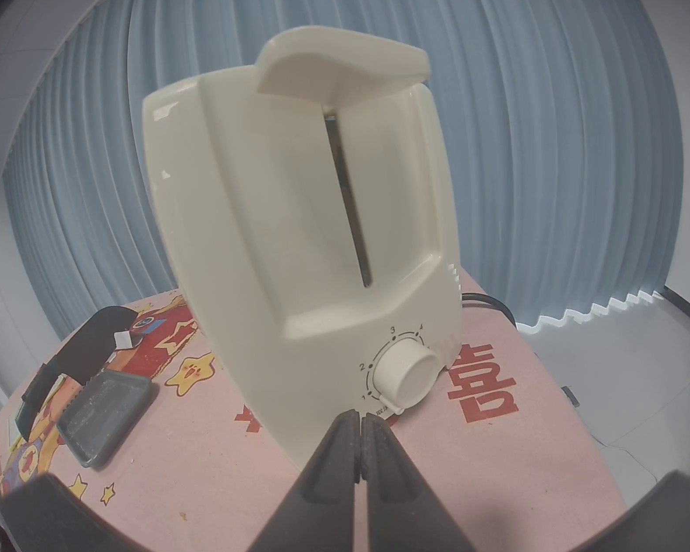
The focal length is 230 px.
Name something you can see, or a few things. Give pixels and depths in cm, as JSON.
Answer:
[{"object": "toaster dial", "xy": [406, 376], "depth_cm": 8.0}]

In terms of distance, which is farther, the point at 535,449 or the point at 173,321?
the point at 173,321

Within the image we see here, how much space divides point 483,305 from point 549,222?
1004mm

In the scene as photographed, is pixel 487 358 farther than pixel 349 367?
Yes

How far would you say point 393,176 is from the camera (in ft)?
0.269

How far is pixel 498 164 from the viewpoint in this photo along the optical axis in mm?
726

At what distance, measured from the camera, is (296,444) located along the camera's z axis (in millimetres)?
77

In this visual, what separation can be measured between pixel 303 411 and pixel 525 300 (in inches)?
50.54

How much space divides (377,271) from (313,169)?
4.2 centimetres

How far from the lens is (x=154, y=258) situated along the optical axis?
1019 millimetres

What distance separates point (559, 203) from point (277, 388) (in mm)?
1208

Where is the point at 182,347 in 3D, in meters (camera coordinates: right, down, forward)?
(-0.197, 0.082, 0.234)

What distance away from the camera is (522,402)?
9.1 cm

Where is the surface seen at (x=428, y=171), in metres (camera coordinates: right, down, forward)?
(0.033, -0.044, 0.086)

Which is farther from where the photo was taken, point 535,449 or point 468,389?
point 468,389

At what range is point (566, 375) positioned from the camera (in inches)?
27.13

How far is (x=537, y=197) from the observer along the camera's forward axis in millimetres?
735

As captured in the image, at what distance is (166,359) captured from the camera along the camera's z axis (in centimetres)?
21.7
